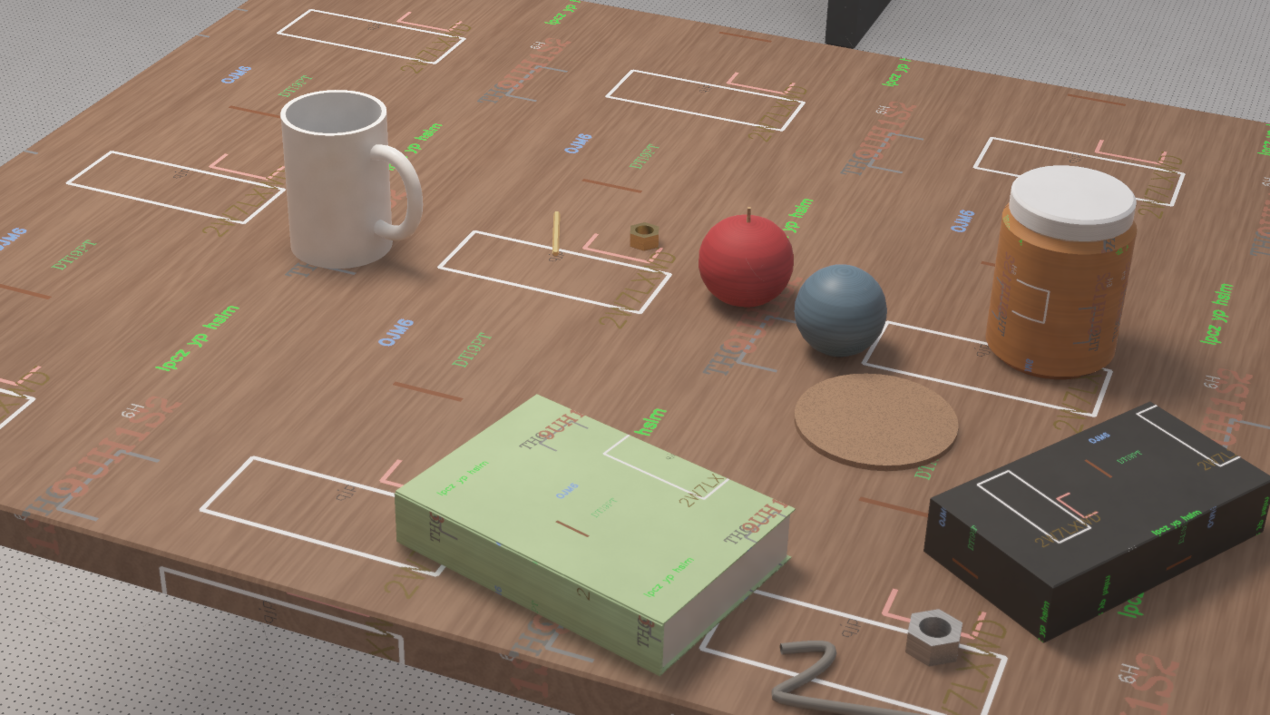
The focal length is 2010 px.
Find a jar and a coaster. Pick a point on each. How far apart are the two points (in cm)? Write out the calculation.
Jar: at (1061, 271), depth ≈ 118.2 cm
Coaster: at (875, 422), depth ≈ 117.7 cm
Offset in the image plane ≈ 14.1 cm
Depth offset = 118.2 − 117.7 = 0.5 cm
Distance = √(offset in the image plane² + depth offset²) = √(14.1² + 0.5²) = 14.1 cm
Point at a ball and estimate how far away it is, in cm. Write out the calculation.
Location: (840, 310)
Edge pixels: (840, 264), (840, 356)
Size in the image = 356 − 264 = 92 px
Physical size ≈ 5.6 cm
Depth = focal length × physical size ÷ size in the image = 2010 × 5.6 ÷ 92 = 122.3 cm
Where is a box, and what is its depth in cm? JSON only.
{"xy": [1096, 519], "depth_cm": 104.6}
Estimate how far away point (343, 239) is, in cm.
130.9
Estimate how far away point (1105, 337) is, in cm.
121.5
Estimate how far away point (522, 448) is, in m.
1.095
